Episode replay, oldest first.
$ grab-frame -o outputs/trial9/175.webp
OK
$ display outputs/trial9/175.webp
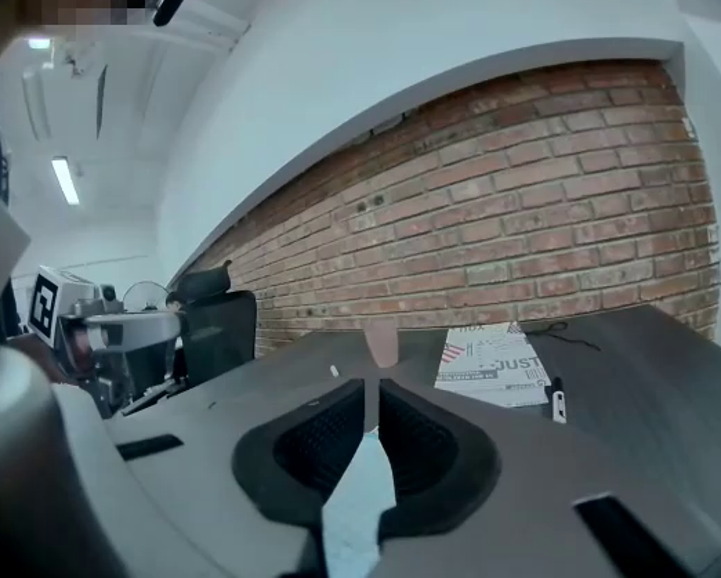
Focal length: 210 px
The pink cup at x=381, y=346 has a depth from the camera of 19.0 in.
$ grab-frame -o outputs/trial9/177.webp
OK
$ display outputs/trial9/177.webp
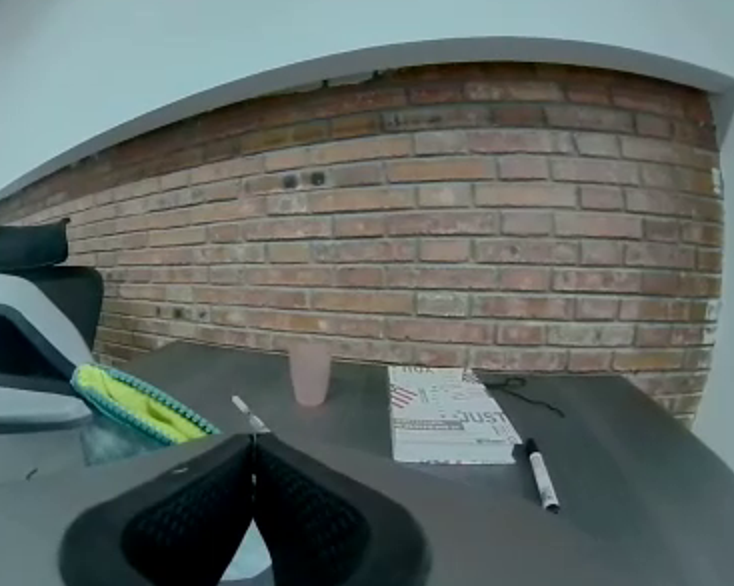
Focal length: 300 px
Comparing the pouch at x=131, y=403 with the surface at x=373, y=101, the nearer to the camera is the pouch at x=131, y=403.
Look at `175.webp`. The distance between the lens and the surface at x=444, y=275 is 23.0 in.
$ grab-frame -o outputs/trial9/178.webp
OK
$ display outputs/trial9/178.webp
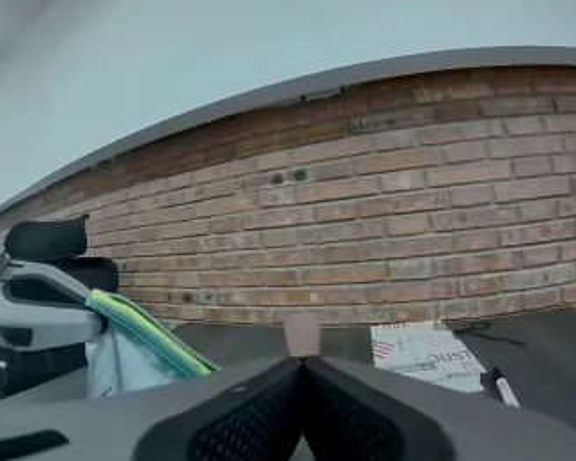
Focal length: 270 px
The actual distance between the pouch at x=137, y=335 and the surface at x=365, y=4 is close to 32.7 in.
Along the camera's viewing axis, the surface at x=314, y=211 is 29.9 in out.
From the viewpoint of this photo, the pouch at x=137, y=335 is 7.4 in away.
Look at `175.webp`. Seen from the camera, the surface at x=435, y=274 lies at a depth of 23.5 in.
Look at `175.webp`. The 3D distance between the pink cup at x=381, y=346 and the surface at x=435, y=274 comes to 10.9 in.
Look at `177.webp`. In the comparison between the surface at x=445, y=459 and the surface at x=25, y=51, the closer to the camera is the surface at x=445, y=459.
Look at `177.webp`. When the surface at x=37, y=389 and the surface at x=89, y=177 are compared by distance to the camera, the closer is the surface at x=37, y=389.
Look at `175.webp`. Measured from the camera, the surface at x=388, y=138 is 22.8 in away.
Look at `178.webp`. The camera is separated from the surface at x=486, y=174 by 23.2 in.
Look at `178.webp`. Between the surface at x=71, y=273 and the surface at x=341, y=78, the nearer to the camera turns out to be the surface at x=341, y=78.
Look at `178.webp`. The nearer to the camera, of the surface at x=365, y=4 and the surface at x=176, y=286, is the surface at x=365, y=4.
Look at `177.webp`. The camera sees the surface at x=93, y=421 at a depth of 3.7 in.
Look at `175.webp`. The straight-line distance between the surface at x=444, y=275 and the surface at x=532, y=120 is 20.0 in.
